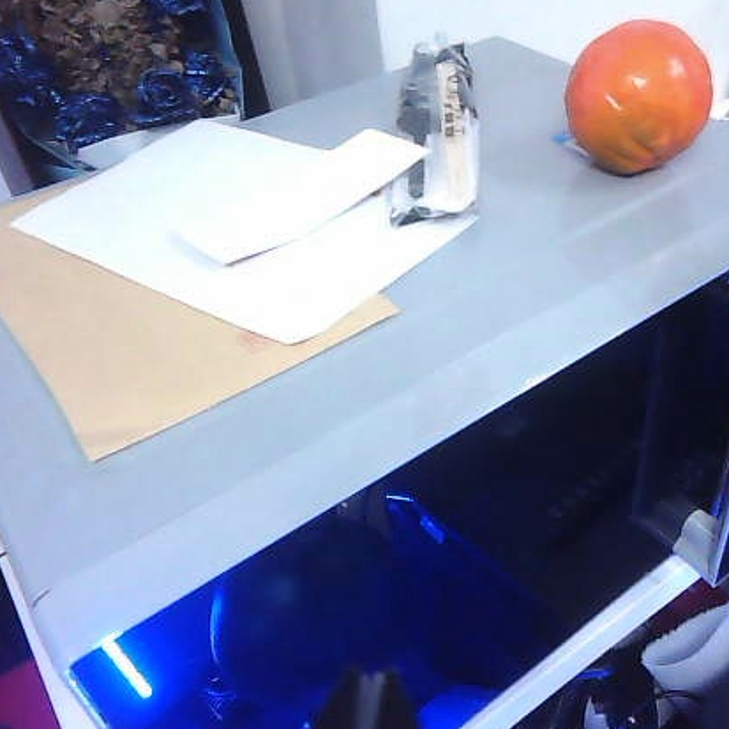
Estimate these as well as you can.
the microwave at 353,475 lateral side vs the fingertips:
left
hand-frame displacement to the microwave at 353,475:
left 0.028 m, down 0.100 m, forward 0.173 m
